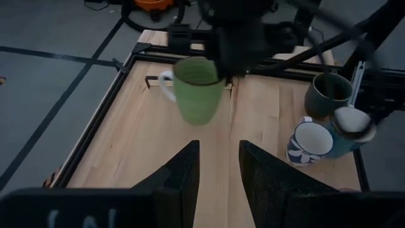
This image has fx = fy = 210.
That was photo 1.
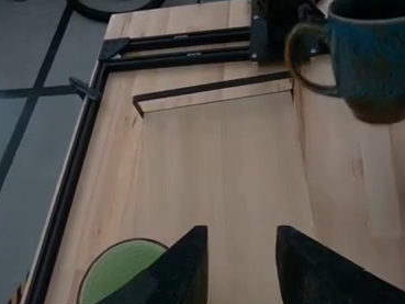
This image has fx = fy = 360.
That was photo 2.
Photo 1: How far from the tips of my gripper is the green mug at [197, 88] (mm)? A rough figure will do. 203
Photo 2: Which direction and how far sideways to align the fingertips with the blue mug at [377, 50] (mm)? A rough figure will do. right: 122
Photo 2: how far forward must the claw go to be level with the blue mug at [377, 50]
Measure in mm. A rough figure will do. 212
